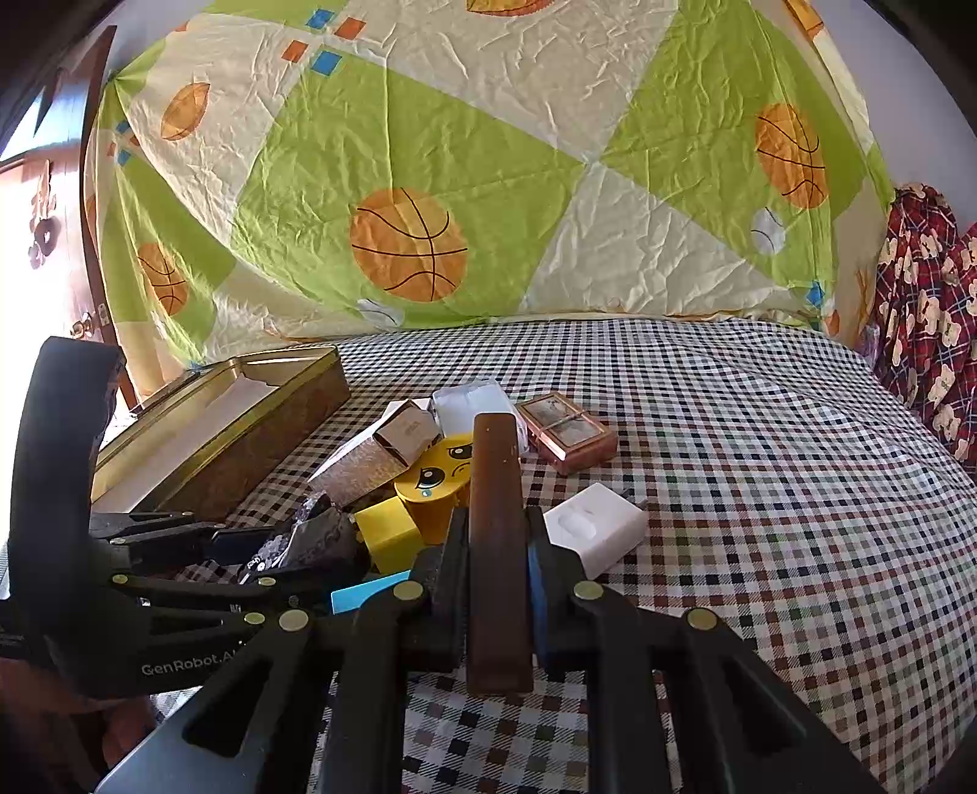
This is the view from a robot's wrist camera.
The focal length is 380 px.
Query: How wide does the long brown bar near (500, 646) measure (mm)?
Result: Around 15 mm across.
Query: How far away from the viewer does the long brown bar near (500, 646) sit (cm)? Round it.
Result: Somewhere near 8 cm.
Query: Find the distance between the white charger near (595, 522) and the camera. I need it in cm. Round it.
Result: Roughly 16 cm.
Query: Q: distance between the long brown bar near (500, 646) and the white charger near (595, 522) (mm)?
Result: Approximately 92 mm.
